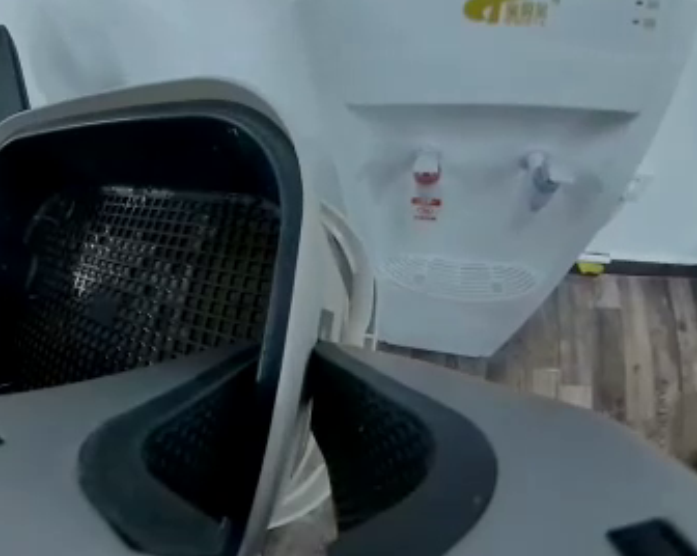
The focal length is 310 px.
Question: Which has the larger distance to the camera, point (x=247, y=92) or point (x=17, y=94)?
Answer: Point (x=17, y=94)

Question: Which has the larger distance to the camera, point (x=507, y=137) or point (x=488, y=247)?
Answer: Point (x=488, y=247)

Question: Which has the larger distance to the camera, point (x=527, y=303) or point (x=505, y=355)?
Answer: Point (x=505, y=355)

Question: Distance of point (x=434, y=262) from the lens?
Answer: Around 47.3 cm

